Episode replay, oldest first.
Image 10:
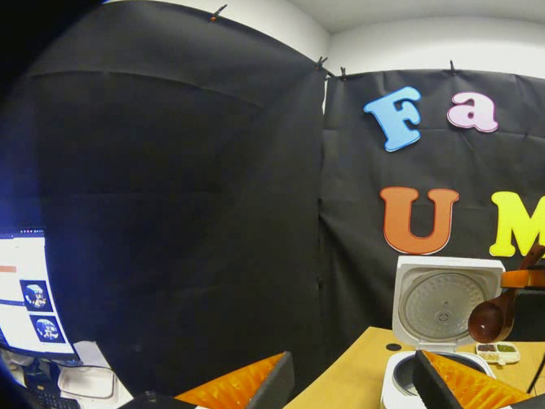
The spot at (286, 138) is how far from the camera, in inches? 40.1 inches
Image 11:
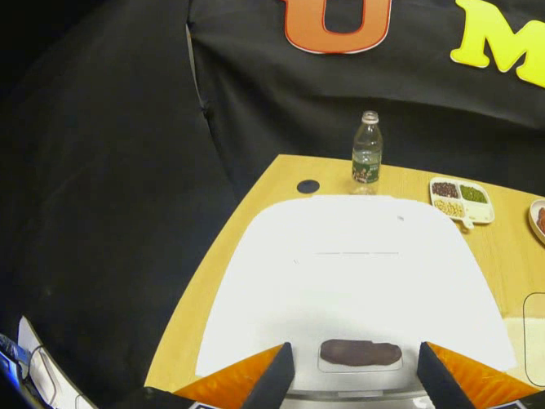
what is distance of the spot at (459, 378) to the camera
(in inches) 2.7 inches
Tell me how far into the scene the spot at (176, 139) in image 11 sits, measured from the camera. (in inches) 30.3 inches
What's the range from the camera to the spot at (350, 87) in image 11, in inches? 24.9 inches
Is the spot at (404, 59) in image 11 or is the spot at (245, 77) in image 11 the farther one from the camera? the spot at (245, 77) in image 11
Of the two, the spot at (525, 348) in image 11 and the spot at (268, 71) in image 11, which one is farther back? the spot at (268, 71) in image 11
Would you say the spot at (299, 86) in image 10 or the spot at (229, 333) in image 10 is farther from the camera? the spot at (299, 86) in image 10
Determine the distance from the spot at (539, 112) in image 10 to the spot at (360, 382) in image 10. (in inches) 54.2 inches
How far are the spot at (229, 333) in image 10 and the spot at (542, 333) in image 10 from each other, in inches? 49.2 inches
